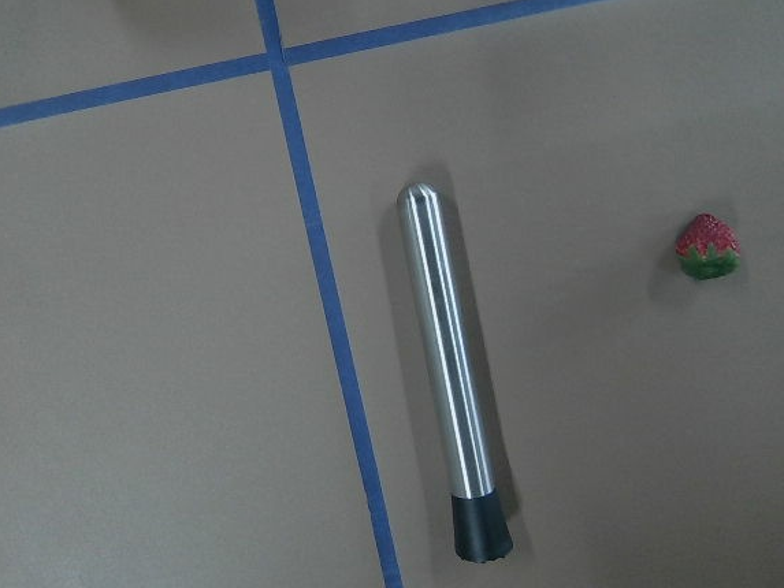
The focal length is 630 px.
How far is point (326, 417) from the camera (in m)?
0.363
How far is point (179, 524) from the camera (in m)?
0.362
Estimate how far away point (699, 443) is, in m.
0.373
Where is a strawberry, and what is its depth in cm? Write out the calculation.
Pixel: (706, 249)
Edge pixels: (690, 275), (729, 225)
Span in the image = √((729 - 690)² + (275 - 225)²) = 63 px
Real span ≈ 3.4 cm
Distance from the camera = focal length · real span / span in the image = 630 · 3.4 / 63 = 34.0 cm
